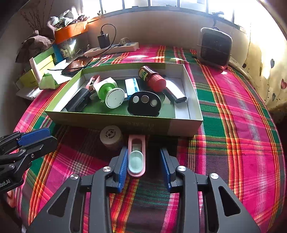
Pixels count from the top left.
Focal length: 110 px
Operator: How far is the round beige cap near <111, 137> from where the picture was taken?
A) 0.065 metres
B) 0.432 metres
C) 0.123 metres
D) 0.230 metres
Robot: C
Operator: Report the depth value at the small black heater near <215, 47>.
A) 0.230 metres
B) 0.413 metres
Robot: A
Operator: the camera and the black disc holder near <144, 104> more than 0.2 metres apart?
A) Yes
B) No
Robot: B
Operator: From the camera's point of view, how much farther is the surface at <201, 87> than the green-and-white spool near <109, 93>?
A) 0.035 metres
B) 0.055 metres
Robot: B
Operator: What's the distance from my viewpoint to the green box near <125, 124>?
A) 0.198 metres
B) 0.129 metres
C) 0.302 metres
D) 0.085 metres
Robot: B
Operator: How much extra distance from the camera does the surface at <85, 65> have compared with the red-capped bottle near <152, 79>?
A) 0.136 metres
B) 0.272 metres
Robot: A
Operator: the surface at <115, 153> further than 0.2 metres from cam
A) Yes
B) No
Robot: B
